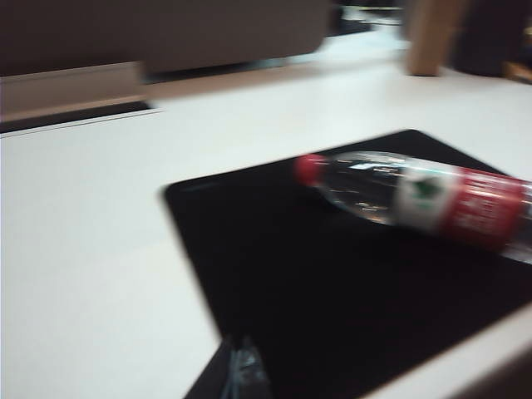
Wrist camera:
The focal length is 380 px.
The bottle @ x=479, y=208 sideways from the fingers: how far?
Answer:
16.3 centimeters to the right
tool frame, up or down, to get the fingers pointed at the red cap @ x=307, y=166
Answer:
down
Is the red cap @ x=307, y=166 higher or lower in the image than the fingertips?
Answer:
higher
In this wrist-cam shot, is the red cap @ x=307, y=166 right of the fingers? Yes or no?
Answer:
yes
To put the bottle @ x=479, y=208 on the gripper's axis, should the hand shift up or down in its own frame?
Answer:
down
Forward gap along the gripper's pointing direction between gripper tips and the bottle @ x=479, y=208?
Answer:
around 18.5 centimeters
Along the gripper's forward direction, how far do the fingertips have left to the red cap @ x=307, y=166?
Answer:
around 26.4 centimeters
